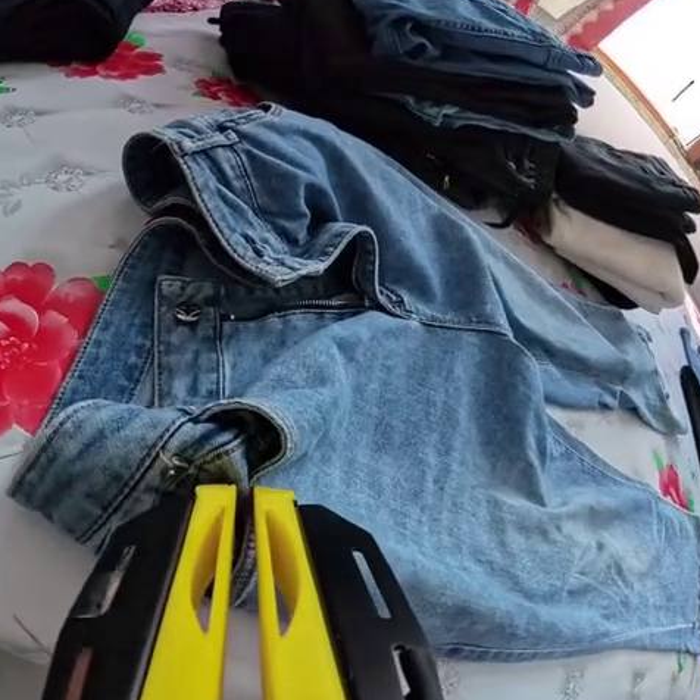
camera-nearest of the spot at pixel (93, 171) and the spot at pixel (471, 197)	the spot at pixel (93, 171)
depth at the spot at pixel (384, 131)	0.446 meters
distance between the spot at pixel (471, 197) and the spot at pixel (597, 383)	0.270 meters
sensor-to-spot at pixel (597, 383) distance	0.500 meters
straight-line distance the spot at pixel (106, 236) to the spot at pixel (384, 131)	0.320 meters
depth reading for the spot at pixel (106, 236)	0.253 meters
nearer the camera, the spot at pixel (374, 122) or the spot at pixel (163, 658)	the spot at pixel (163, 658)
